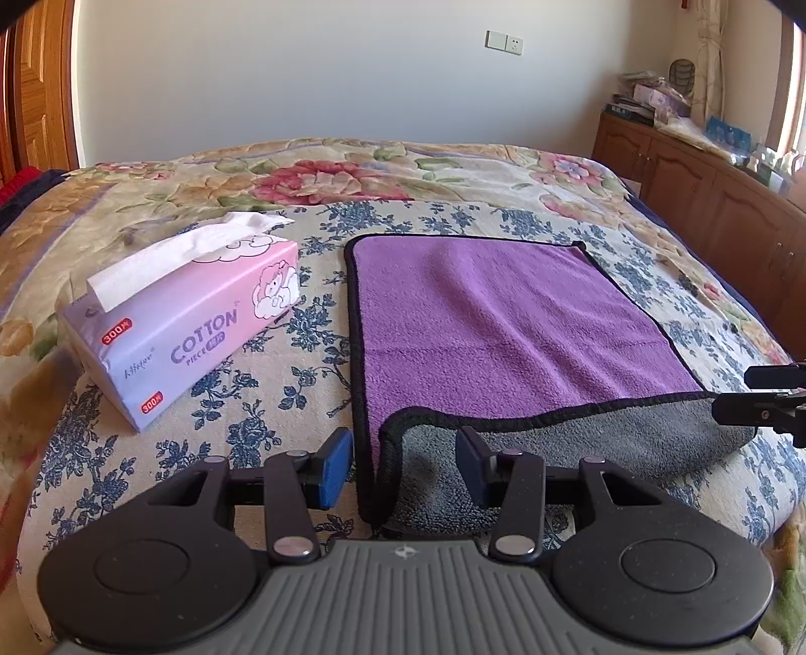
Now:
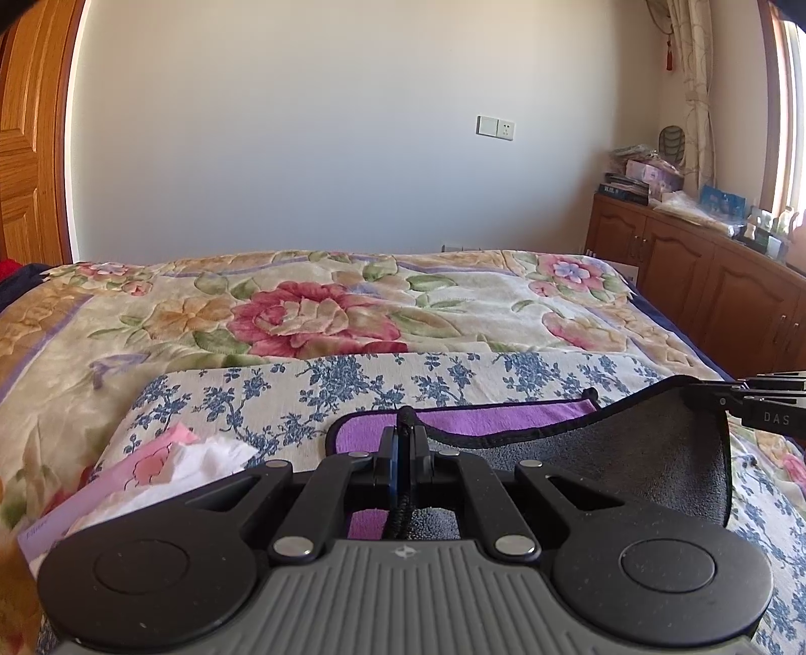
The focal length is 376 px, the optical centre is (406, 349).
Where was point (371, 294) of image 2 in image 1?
[381, 170]
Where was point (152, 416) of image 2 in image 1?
hidden
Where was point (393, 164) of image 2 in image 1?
[402, 71]
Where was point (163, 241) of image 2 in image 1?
[174, 150]
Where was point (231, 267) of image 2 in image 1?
[249, 153]
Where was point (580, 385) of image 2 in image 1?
[570, 239]
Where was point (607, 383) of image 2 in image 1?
[596, 244]
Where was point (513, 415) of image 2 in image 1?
[508, 247]
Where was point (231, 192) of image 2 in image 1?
[242, 99]
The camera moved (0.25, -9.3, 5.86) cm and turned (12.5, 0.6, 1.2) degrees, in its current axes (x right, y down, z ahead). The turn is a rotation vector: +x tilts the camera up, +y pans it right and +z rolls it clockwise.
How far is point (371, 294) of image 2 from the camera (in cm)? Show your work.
Match in image 1: (381, 170)
Lens distortion: too large to triangulate
Depth by eye ≈ 66.5 cm
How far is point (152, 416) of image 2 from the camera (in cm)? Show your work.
Match in image 1: hidden, so can't triangulate
Depth by eye ≈ 29.8 cm
